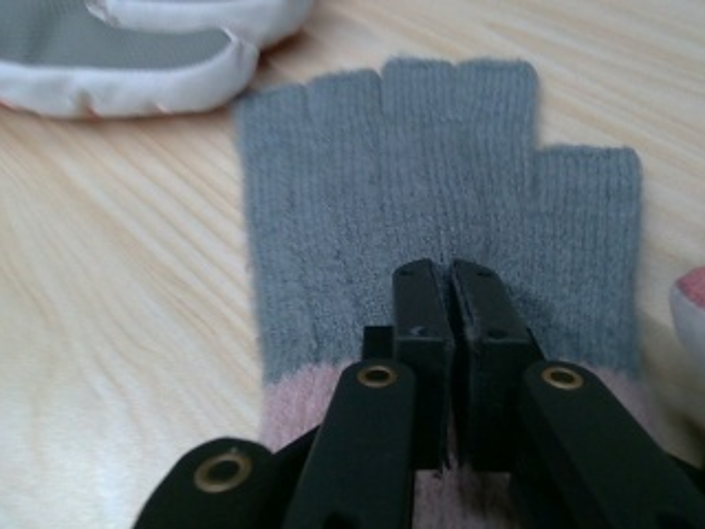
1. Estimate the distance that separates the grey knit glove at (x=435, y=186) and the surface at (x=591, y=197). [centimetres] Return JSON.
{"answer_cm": 4.0}
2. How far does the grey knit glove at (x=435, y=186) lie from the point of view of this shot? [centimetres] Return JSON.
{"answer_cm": 12.8}
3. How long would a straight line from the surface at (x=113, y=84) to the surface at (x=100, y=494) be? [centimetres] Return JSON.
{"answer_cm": 11.5}
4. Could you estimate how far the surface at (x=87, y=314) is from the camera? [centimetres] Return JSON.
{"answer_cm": 14.3}
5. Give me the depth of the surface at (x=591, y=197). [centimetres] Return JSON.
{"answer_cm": 11.7}
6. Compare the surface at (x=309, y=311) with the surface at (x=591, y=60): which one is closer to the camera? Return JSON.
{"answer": "surface at (x=309, y=311)"}
